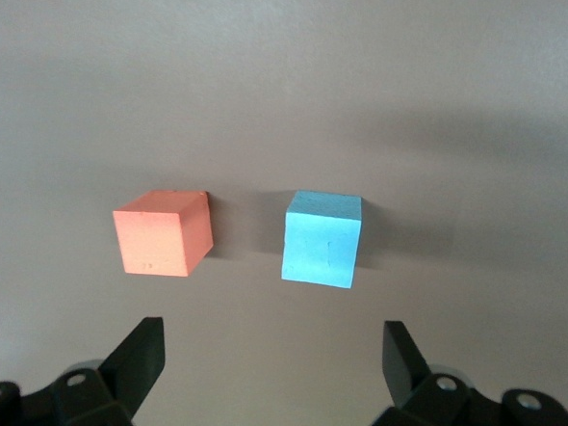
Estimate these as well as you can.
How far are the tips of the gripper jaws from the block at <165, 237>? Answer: 18.2cm
